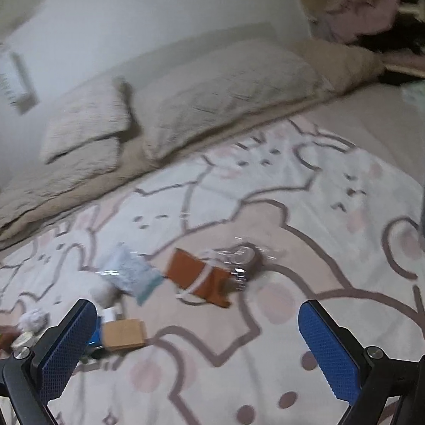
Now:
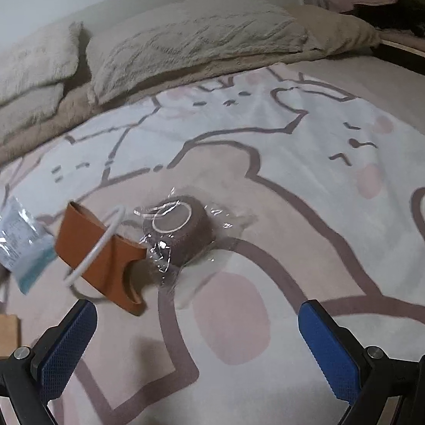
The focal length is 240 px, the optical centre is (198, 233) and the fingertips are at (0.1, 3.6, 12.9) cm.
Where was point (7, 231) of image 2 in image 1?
[123, 266]
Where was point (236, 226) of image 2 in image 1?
[276, 258]
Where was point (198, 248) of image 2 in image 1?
[256, 271]
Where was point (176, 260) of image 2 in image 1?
[247, 278]
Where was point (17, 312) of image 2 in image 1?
[139, 317]
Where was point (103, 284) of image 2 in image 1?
[206, 294]
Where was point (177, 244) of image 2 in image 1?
[247, 269]
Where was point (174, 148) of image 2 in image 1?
[231, 206]
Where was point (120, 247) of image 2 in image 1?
[216, 273]
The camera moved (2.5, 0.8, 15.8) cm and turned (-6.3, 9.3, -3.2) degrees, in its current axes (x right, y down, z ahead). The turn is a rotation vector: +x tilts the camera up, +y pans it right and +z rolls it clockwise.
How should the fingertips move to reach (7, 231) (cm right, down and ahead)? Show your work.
Match in image 1: (123, 266)
Lens distortion: too large to triangulate
Depth ≈ 20.5 cm
Right of the camera ≈ -21.5 cm
Down from the camera ≈ -0.2 cm
Offset = (right, down, depth) - fingertips = (-21.5, -0.2, 20.5) - (0.1, 3.6, 12.9) = (-21.6, -3.8, 7.6) cm
Would the fingertips close on that exact spot? no
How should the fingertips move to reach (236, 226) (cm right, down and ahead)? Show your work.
Match in image 1: (276, 258)
Lens distortion: small
Corrected for the turn = (276, 258) rotated by (6.3, -9.3, 3.2) degrees = (234, 234)
Disparity in y = 234 - 226 = 8 px, too small to triangulate
Depth ≈ 19.0 cm
Right of the camera = (x - centre x) · depth / focal length = (236 - 198) · 19.0 / 240 = 3.0 cm
Down from the camera = (y - centre y) · depth / focal length = (226 - 233) · 19.0 / 240 = -0.6 cm
Offset = (right, down, depth) - fingertips = (3.0, -0.6, 19.0) - (0.1, 3.6, 12.9) = (2.9, -4.2, 6.1) cm
Would the fingertips close on that exact spot? no
